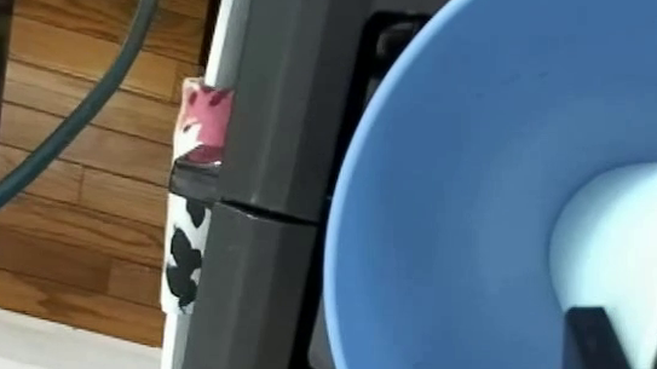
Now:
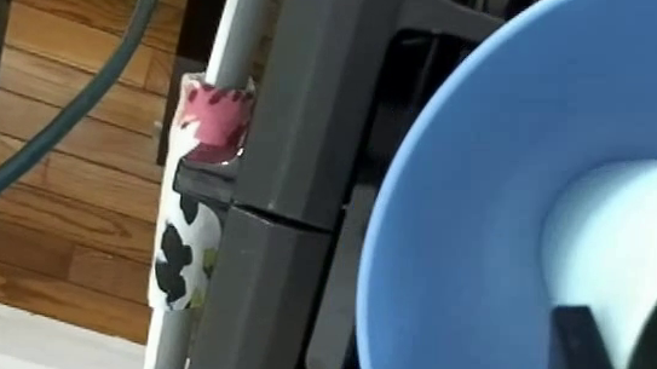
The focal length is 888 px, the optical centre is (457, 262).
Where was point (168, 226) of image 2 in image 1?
[177, 231]
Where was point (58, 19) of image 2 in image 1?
[86, 38]
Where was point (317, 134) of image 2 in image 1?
[296, 124]
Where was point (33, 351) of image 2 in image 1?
[75, 365]
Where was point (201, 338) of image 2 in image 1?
[193, 337]
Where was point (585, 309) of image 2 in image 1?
moved
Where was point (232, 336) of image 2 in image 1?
[224, 334]
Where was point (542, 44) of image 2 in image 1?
[507, 14]
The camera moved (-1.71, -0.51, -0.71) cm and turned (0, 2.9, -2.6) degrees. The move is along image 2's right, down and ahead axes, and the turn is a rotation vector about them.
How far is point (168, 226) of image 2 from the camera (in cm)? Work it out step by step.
In image 1: (177, 231)
Lens distortion: small
With the camera's turn undone = (177, 231) rotated by (0, -2.9, 2.6) degrees = (128, 217)
Disparity in x = 128 − 168 = -40 px
Pixels from centre = 128 − 457 = -329 px
Depth = (focal length × move right − pixels from centre × move ahead) / disparity = (888 × (-1.71) − (-329) × (-0.71)) / (-40) = (-1518.48 − 233.59) / (-40) = -1752.07 / (-40) = 43.8 cm
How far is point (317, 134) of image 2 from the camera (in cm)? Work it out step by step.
In image 1: (296, 124)
Lens distortion: small
With the camera's turn undone = (296, 124) rotated by (0, -2.9, 2.6) degrees = (256, 114)
Disparity in x = 256 − 317 = -61 px
Pixels from centre = 256 − 457 = -201 px
Depth = (focal length × move right − pixels from centre × move ahead) / disparity = (888 × (-1.71) − (-201) × (-0.71)) / (-61) = (-1518.48 − 142.71) / (-61) = -1661.19 / (-61) = 27.2 cm
